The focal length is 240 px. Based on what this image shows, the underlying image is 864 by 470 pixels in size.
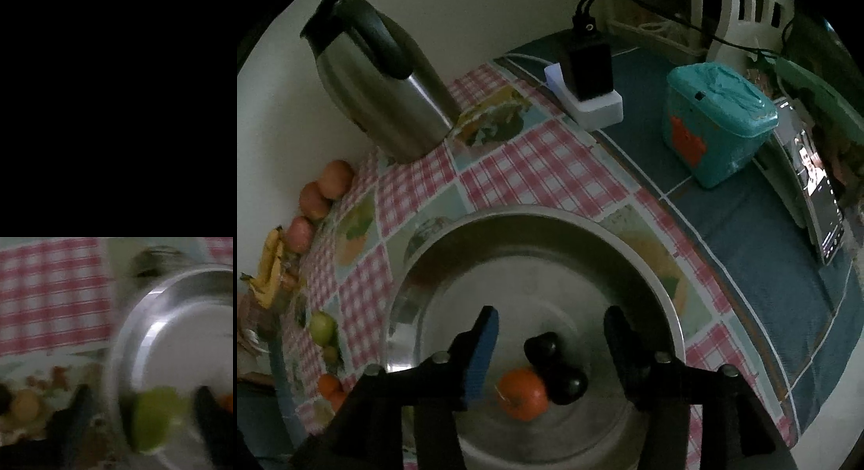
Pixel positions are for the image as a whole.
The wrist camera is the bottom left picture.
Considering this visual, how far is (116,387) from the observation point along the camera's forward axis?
167mm

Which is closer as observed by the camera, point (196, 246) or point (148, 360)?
point (148, 360)

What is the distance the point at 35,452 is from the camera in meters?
0.069

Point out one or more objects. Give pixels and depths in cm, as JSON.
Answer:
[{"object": "green fruit", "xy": [157, 418], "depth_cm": 15.9}]

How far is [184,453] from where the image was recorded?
183 mm

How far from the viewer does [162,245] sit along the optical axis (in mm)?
240

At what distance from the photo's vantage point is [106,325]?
0.211m

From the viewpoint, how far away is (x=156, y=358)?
203mm

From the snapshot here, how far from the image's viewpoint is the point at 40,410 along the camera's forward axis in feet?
0.615

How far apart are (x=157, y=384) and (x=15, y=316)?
0.144 m

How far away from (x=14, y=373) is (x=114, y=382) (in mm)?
92

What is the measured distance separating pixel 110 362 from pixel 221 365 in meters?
0.109

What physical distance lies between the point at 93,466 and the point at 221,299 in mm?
196

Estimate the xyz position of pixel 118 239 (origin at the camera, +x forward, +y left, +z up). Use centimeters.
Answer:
(23.8, -0.1, 12.5)

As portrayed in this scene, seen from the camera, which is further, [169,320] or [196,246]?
[196,246]

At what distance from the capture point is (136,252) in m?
0.235

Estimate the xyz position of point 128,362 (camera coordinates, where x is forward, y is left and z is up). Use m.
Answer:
(0.186, -0.009, -0.007)

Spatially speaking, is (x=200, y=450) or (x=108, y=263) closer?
(x=200, y=450)
